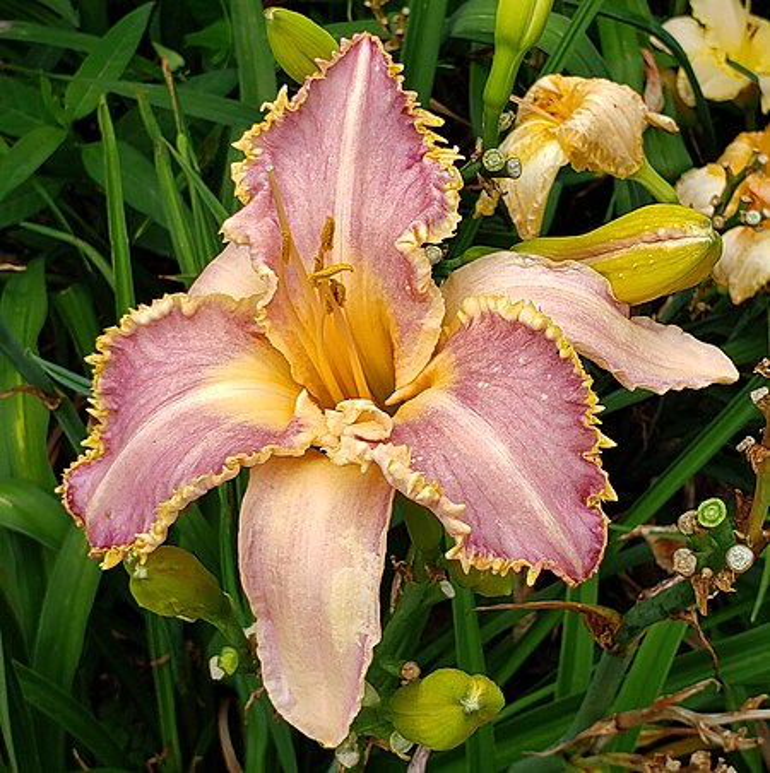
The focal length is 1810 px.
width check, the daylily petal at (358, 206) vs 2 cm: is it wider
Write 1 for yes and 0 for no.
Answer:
1
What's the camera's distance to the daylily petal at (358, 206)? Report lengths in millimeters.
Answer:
about 381 mm
